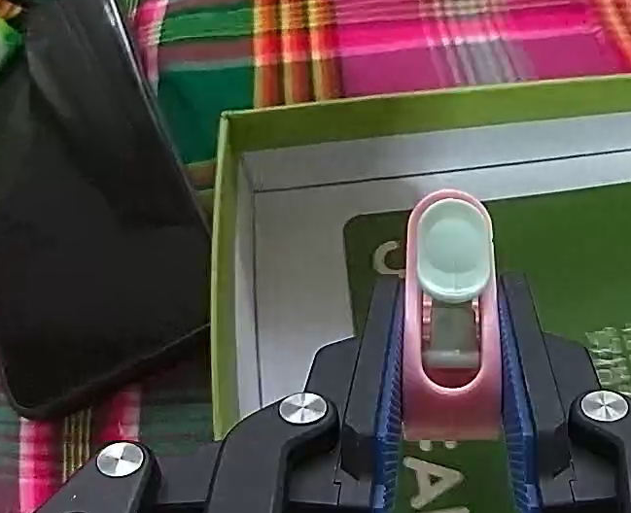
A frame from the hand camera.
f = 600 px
Along the camera's viewing axis, point [325, 124] is 14.9 cm out.
Looking through the camera, point [370, 101] is about 14.2 cm away.
Comparing point [427, 332] and point [253, 452], the smaller distance from the camera belongs to point [253, 452].
Checking point [165, 345] against point [424, 74], the farther from the camera turns out to be point [424, 74].
Looking through the camera, point [262, 303] is about 15.8 cm away.
